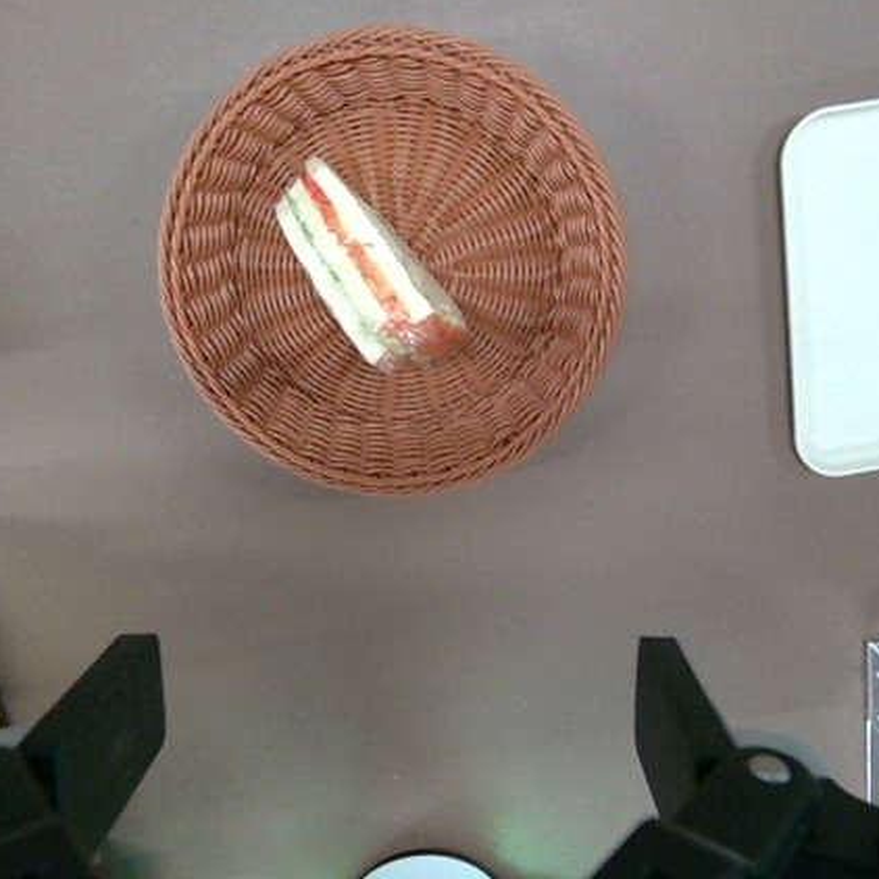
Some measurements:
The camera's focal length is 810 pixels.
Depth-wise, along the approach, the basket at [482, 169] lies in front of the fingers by 16 in.
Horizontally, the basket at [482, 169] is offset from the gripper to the right.
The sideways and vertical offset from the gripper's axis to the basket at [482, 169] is 1 in to the right and 5 in up.
